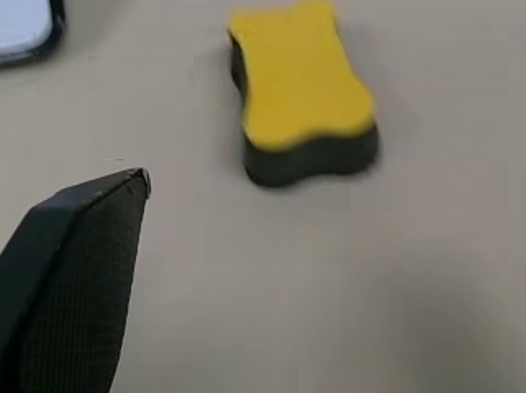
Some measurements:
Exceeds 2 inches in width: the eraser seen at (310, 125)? nope
